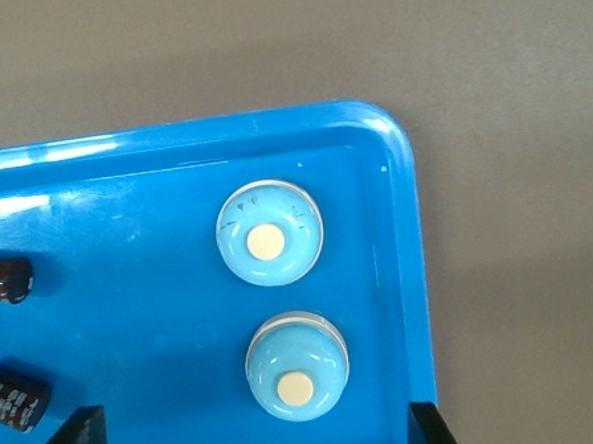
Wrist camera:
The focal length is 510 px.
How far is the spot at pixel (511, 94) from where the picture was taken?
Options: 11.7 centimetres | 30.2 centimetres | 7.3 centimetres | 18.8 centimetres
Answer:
30.2 centimetres
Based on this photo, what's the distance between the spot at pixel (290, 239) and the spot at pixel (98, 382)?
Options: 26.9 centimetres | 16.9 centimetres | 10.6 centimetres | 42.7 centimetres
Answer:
16.9 centimetres
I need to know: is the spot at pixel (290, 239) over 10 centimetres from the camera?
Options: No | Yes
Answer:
Yes
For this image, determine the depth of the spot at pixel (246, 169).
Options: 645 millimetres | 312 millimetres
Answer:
312 millimetres
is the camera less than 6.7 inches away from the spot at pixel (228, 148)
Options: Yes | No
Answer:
No
